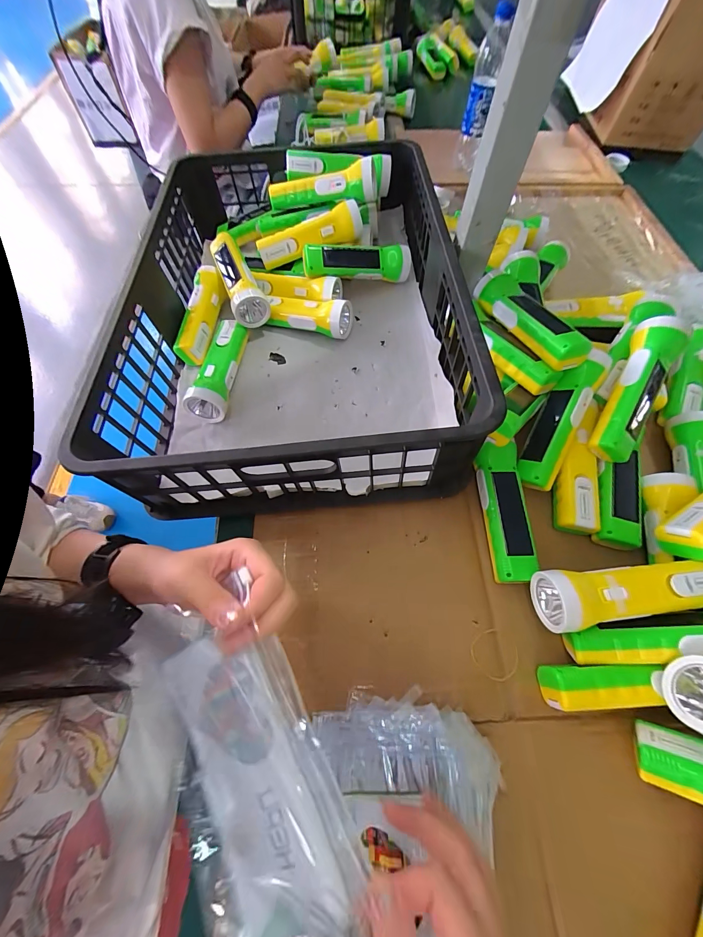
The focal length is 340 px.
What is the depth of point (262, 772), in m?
0.207
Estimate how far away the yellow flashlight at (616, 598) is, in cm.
31.9
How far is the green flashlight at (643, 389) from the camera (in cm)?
38.7
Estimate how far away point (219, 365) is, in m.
0.455
